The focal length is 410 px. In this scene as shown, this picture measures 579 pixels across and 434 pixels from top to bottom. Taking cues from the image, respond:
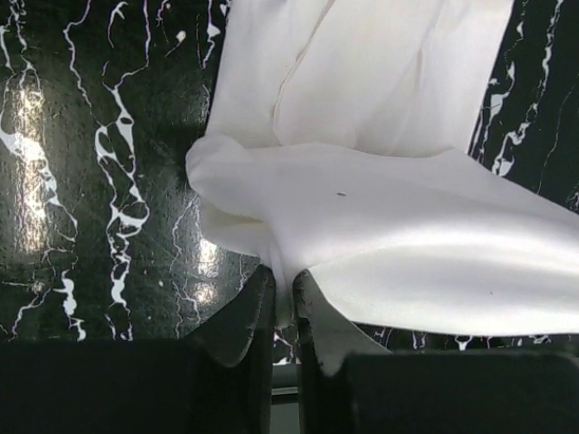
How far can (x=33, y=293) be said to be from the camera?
284 millimetres

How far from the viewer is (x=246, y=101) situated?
0.285 meters

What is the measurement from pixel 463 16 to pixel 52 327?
0.385 m

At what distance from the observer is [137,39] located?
25.9cm

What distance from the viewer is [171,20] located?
0.858ft

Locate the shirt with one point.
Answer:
(427, 251)

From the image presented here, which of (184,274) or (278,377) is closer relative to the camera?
(184,274)

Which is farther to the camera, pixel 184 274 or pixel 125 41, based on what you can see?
pixel 184 274

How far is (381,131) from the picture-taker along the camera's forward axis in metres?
0.322

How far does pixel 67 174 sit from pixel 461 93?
0.304 metres

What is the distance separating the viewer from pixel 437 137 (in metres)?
0.341

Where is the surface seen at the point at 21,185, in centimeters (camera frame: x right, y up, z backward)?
(-17.1, 2.0, -26.2)

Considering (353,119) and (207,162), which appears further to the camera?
(353,119)

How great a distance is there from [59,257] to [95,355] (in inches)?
11.34

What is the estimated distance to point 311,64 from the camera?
0.291 metres

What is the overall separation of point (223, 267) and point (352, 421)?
0.283 meters

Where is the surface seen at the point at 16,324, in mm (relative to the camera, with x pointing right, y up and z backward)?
(-193, -76, -287)

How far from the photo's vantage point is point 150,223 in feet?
0.970
